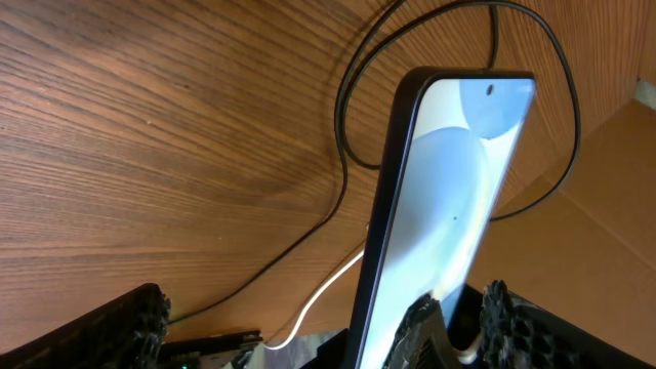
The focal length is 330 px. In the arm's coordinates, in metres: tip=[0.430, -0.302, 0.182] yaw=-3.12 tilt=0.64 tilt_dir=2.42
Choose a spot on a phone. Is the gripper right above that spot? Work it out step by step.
Phone: pixel (458, 108)
Where the gripper would land: (181, 31)
Error right in the picture: about 0.056 m
Error up in the picture: about 0.035 m (as if seen from straight overhead; perspective puts the point's pixel below the landing spot)
Picture right, in the arm's axes = (cos(yaw), sin(yaw)) = (cos(-3.12), sin(-3.12)) = (-1.000, -0.022)
Picture up, in the arm's axes = (-sin(yaw), cos(yaw)) = (0.022, -1.000)
Move = error right * picture right + error up * picture up = 0.056 * (-1.000, -0.022) + 0.035 * (0.022, -1.000) = (-0.055, -0.036) m
Target = tip + move = (0.430, -0.302) + (-0.055, -0.036) = (0.375, -0.338) m
Distance to move = sqrt((-0.055)^2 + (-0.036)^2) = 0.066 m
Lined up (within 0.02 m)? 0.066 >= 0.02, so no
